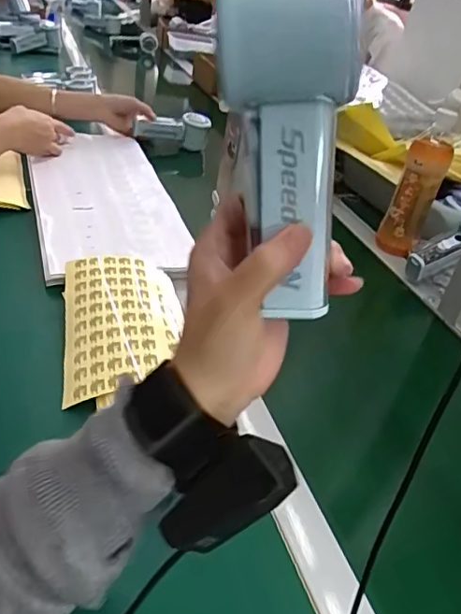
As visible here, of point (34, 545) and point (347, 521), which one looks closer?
point (34, 545)

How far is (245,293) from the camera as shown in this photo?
0.792ft

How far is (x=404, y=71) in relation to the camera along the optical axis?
141.2 centimetres

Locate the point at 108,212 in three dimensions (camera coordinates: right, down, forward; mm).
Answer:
(-175, -135, 771)

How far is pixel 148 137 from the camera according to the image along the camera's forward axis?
1036 millimetres

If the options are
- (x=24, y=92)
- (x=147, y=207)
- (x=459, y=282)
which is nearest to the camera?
(x=459, y=282)

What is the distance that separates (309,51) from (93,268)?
0.447m

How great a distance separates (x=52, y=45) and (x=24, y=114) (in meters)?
0.722

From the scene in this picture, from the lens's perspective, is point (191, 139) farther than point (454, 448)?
Yes

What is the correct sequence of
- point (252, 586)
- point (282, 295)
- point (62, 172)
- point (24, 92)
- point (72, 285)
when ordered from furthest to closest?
point (24, 92), point (62, 172), point (72, 285), point (252, 586), point (282, 295)

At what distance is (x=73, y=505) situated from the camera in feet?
0.907

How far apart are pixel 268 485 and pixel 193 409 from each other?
52mm

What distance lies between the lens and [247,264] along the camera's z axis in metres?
0.238

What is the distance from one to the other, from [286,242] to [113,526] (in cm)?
17.1

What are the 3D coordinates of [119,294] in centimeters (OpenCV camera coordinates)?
(-12.3, -1.4, 59.7)

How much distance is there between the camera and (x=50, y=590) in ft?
0.904

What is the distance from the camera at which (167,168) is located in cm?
110.0

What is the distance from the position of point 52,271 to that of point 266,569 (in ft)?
1.310

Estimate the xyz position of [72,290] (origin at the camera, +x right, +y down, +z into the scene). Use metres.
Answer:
(-0.180, -0.019, 0.616)

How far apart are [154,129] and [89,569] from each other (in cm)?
88.2

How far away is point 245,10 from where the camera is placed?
0.649ft

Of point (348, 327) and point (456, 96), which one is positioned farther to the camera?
point (456, 96)

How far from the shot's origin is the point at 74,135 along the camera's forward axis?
96.1cm
